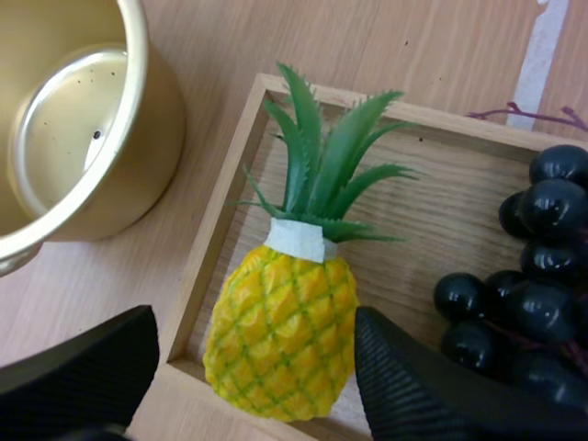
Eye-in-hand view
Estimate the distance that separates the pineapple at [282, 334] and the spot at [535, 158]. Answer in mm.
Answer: 118 millimetres.
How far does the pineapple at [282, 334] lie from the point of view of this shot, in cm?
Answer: 11.9 centimetres.
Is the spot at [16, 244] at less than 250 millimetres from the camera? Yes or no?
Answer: Yes.
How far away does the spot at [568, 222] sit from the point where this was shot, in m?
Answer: 0.121 metres.
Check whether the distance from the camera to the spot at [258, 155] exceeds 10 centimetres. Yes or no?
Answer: Yes.
